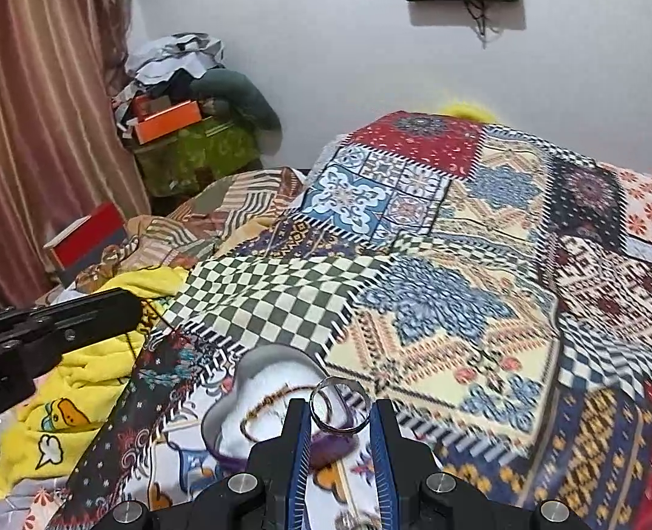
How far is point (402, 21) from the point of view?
118.7cm

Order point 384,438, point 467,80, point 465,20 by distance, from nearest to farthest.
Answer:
point 384,438, point 465,20, point 467,80

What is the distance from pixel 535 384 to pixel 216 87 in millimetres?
1626

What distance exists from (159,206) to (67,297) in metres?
1.140

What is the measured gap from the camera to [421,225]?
574mm

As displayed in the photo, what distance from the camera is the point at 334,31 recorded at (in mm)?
1328

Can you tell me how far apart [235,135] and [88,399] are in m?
1.491

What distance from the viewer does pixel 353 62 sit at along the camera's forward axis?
1383 mm

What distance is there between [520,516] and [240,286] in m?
0.387

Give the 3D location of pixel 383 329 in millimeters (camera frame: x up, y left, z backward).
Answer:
(-51, -46, -296)

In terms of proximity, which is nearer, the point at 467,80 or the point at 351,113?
the point at 467,80

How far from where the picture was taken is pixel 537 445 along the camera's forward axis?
190 millimetres

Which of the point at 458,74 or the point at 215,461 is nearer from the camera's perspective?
the point at 215,461

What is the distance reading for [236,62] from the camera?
161.4 cm

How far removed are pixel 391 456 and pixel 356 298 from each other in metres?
0.235

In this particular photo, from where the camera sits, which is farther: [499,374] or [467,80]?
[467,80]

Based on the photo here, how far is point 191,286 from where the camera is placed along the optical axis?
45.1 centimetres

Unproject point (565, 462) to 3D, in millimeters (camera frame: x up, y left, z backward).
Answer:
(-120, -154, -178)

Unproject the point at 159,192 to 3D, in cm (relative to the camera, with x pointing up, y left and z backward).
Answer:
(37.9, 81.9, -172.0)

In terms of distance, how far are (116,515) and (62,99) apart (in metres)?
2.012

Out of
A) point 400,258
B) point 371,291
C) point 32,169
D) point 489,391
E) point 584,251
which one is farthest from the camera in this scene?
point 32,169

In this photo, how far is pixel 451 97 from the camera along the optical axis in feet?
4.205

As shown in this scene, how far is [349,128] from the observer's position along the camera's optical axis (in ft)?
5.191
